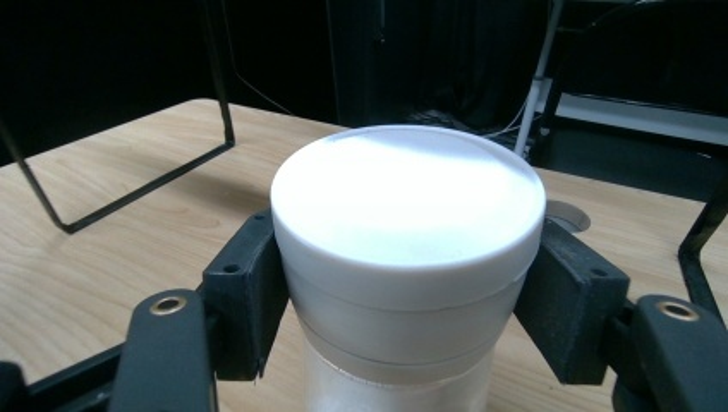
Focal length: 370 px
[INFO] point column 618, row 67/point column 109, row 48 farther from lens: Point column 109, row 48
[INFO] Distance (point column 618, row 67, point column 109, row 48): 1256 millimeters
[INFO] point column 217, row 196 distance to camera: 288 millimeters
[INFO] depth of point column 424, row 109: 2309 millimeters
